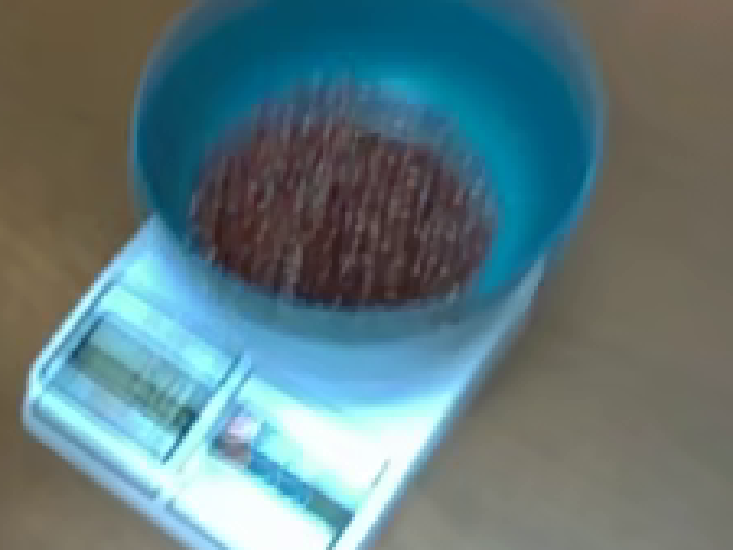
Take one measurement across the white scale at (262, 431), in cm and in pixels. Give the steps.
Physical size ≈ 15.7 cm
Opposite edges: (128, 245), (428, 452)
Size in pixels = √((428 - 128)² + (452 - 245)²) = 364 px
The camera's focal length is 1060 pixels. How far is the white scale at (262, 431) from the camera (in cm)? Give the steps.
Depth = focal length · physical size / size in pixels = 1060 · 15.7 / 364 = 45.7 cm
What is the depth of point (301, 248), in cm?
41.1
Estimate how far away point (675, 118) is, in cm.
49.1
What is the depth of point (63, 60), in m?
0.537
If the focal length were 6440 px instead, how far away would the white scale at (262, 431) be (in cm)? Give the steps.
Depth = focal length · physical size / size in pixels = 6440 · 15.7 / 364 = 277.8 cm
